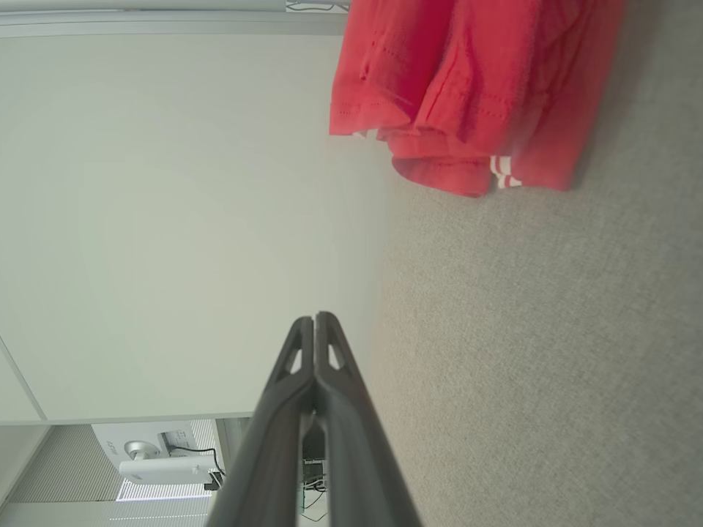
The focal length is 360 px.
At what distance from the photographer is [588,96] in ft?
0.542

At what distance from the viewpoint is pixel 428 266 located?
0.310m

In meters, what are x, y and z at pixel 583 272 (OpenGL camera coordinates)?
(0.097, -0.004, -0.162)

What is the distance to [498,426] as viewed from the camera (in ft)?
0.705

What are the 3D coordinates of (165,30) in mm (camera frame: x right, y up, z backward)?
(-352, 441, -669)

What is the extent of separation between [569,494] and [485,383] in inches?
2.80

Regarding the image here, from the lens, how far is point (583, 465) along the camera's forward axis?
16.1 cm

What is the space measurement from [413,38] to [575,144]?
8.6 centimetres

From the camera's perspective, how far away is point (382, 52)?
174 millimetres

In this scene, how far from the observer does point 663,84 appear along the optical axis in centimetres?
13.5

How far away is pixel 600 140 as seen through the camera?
0.524 feet

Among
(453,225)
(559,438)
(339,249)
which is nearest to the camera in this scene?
(559,438)

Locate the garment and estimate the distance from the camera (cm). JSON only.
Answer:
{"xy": [466, 94], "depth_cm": 15.3}

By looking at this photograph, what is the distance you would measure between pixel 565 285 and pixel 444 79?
10.5 cm

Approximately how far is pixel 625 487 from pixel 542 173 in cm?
13.7

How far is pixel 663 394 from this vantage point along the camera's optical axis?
5.19 inches

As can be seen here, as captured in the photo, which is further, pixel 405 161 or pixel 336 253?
pixel 336 253

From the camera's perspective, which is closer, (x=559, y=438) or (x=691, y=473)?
(x=691, y=473)
